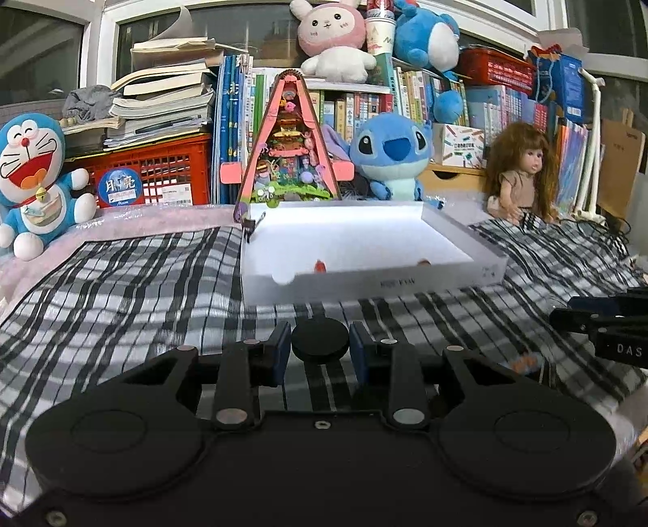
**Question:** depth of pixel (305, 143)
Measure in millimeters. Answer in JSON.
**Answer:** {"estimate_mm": 468}

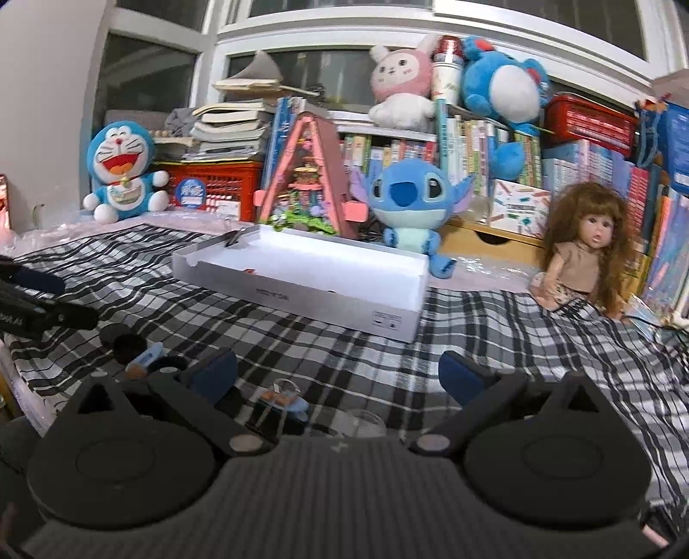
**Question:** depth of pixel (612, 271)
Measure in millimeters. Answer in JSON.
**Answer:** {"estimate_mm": 397}

